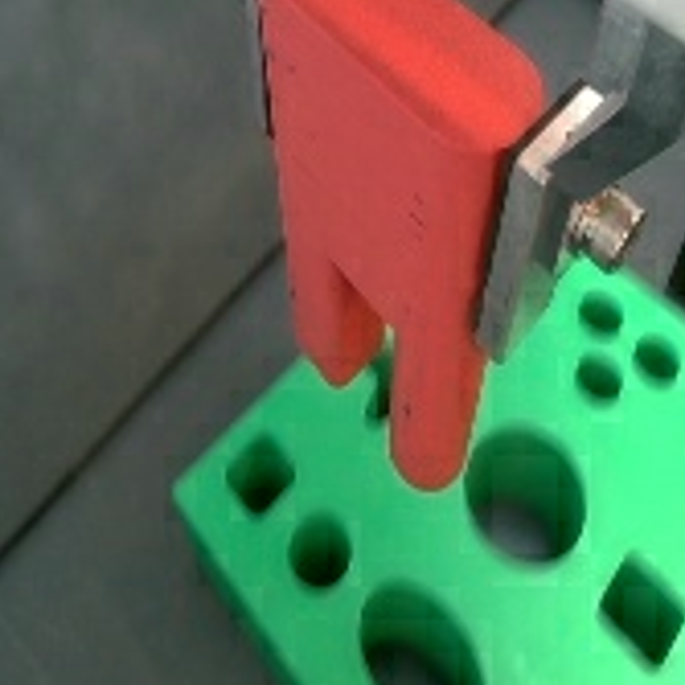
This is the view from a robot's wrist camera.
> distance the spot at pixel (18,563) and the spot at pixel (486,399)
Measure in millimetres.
around 241 mm
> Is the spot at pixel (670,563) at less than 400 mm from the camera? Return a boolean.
true
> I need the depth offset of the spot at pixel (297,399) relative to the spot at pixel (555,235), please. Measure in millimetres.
around 199 mm
